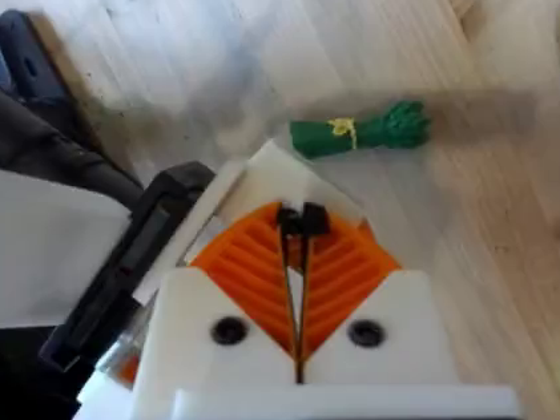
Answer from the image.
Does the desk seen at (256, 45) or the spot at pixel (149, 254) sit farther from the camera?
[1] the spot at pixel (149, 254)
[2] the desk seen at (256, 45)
[2]
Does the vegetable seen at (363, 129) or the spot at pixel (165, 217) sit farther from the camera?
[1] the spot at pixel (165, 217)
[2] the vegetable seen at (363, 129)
[2]
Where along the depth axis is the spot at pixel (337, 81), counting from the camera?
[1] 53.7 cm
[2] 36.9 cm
[2]
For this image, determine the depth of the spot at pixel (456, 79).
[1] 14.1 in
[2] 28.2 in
[1]
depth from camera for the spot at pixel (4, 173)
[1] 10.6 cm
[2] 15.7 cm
[2]
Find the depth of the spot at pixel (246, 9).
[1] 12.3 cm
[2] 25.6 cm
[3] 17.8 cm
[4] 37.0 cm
[4]
